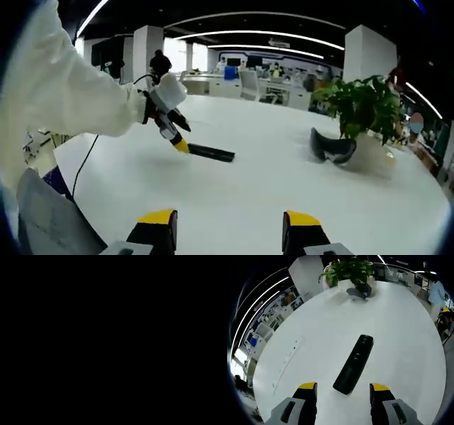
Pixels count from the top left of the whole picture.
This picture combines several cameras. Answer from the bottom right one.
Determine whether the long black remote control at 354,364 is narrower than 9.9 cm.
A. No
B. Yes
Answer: B.
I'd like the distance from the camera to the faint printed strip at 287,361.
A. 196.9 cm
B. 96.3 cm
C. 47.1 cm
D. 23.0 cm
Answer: D.
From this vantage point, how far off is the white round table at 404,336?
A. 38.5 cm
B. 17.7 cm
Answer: B.
